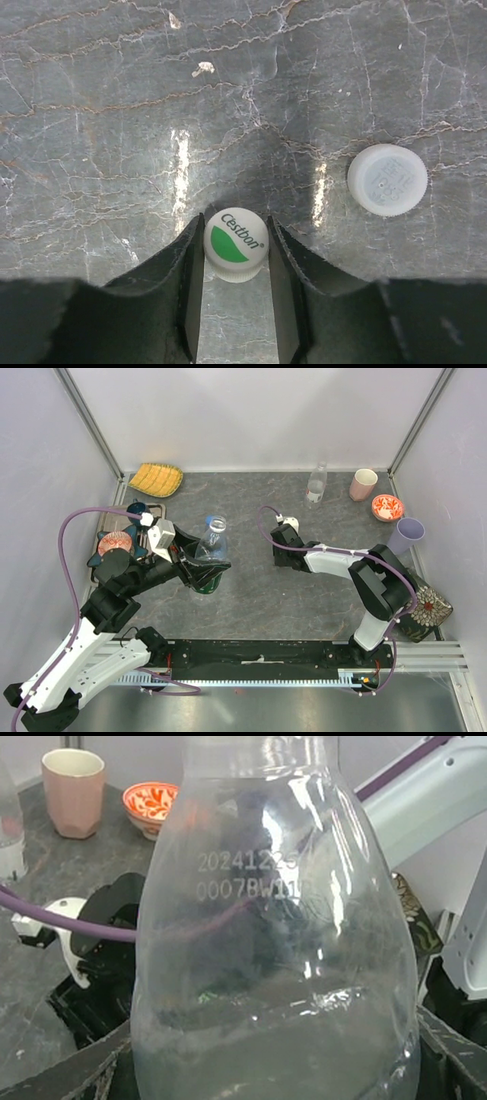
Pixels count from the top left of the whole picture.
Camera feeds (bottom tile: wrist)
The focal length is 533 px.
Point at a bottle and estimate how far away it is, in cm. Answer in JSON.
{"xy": [278, 982], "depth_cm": 8.2}
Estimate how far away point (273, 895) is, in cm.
8.2
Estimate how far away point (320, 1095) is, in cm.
8.5
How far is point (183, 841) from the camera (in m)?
0.088
